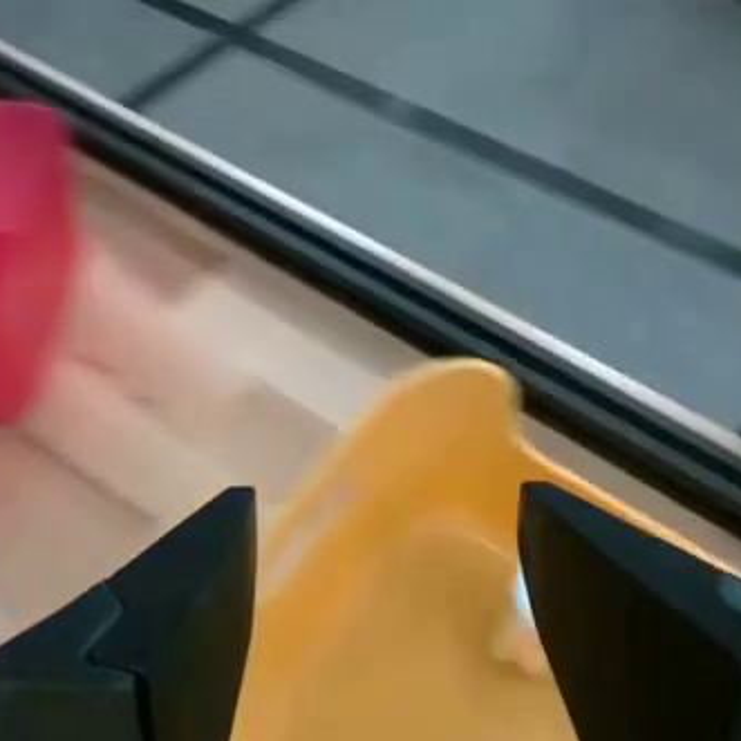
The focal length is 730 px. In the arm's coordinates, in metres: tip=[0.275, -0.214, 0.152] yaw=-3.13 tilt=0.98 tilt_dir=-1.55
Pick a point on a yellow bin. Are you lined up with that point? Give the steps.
Yellow bin: pixel (390, 719)
Spot straight below the gripper: (379, 735)
Offset right in the image ≈ 0.004 m
Offset up in the image ≈ 0.005 m
Image right, in the arm's axes = (cos(yaw), sin(yaw)) = (cos(-3.13), sin(-3.13)) = (-1.000, -0.012)
Image up, in the arm's axes = (-sin(yaw), cos(yaw)) = (0.012, -1.000)
Move = offset right · image right + offset up · image up = 0.004 · (-1.000, -0.012) + 0.005 · (0.012, -1.000) = (-0.004, -0.005) m
Goal = tip + move = (0.275, -0.214) + (-0.004, -0.005) = (0.271, -0.219) m
Distance to move = √((-0.004)² + (-0.005)²) = 0.006 m
Lined up (within 0.02 m)? 0.006 < 0.02, so yes
